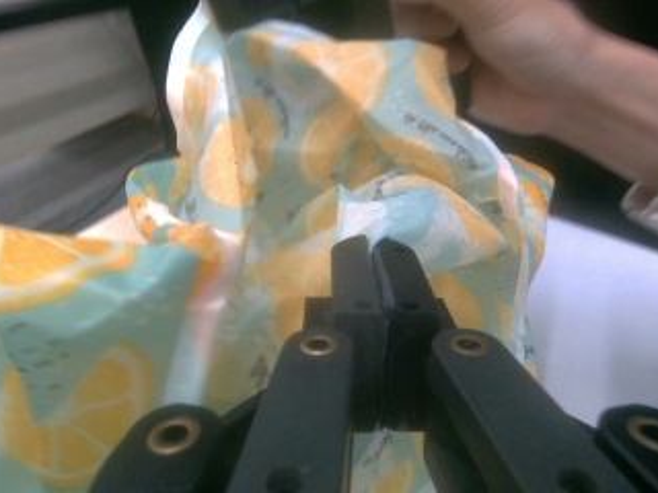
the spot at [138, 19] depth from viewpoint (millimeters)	1506
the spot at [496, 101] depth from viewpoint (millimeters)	240
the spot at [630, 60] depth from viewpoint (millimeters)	208
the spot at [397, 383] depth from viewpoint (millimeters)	82
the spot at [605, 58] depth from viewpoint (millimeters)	207
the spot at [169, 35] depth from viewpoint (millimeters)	1499
